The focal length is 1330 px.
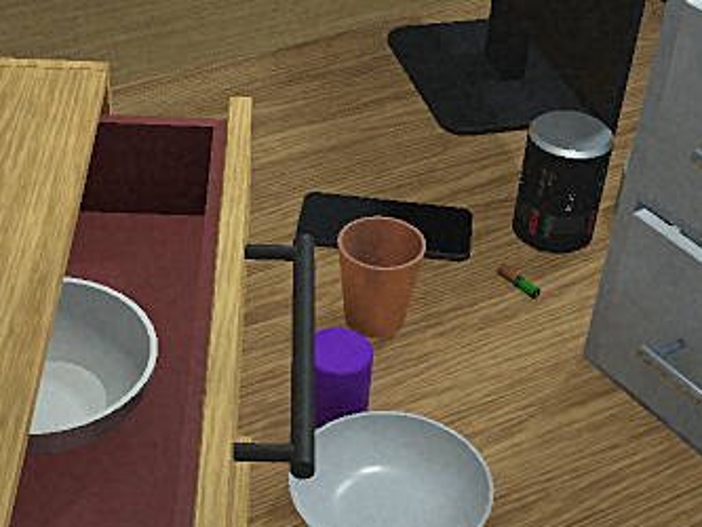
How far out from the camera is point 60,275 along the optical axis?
22.93 inches

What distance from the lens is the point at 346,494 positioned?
3.141ft

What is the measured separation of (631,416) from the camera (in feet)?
3.44

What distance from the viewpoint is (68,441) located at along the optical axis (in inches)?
22.74

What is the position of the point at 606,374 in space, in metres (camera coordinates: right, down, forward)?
(0.207, 0.090, 1.083)

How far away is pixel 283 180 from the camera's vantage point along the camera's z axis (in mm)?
1279

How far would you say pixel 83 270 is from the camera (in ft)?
2.36

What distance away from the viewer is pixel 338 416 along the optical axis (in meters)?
1.00

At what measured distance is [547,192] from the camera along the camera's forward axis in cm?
117.1

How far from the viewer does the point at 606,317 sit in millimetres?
1060
